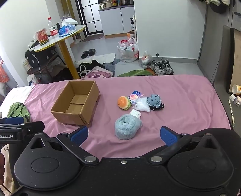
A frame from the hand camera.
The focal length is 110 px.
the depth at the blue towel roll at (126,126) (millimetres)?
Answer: 362
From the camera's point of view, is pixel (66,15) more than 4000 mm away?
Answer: No.
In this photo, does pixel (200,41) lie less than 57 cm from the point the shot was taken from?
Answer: No.
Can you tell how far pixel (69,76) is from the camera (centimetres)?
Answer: 131.7
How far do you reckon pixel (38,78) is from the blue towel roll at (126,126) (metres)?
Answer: 1.463
